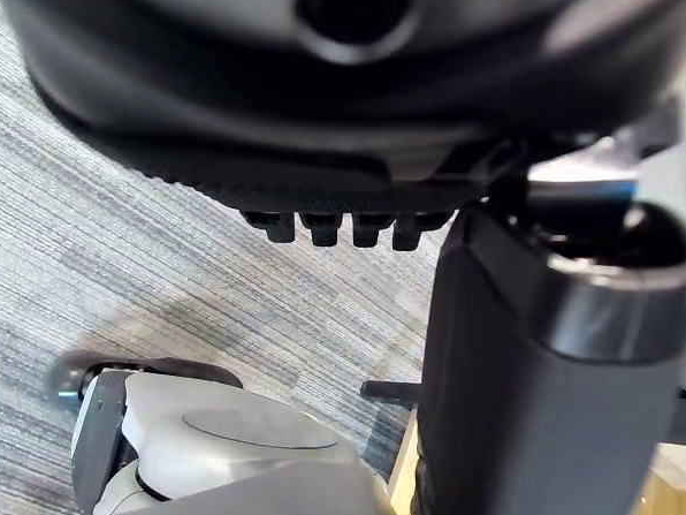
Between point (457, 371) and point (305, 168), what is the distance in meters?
0.037

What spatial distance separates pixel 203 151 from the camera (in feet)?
0.161

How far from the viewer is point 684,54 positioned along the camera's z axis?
0.125 ft

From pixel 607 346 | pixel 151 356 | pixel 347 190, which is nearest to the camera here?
pixel 607 346

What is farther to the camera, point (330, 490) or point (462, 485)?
point (330, 490)

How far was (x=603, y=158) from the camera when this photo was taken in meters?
0.044

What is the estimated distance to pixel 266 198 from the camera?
63 mm

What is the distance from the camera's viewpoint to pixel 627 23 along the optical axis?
34mm

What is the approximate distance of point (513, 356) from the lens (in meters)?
0.040

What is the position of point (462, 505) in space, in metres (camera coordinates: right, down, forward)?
(0.016, 0.034, 0.045)

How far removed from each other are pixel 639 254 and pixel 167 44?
0.196 feet

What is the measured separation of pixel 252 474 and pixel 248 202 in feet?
0.291

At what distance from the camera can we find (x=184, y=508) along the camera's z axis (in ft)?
0.227

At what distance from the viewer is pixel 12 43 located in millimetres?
381

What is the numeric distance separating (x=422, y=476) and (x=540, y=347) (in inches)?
1.53

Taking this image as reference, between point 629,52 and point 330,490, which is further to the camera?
point 330,490

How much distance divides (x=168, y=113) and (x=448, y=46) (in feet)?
0.113

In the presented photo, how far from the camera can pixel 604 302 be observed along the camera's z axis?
37mm

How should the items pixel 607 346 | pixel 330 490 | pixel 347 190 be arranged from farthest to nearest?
pixel 330 490 > pixel 347 190 > pixel 607 346

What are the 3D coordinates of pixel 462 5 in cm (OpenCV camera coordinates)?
(1.2, -2.5, 3.5)

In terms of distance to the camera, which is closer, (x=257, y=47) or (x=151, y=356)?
(x=257, y=47)

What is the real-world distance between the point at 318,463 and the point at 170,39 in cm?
10.5

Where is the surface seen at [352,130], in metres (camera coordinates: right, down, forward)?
(0.001, -0.016, 0.045)
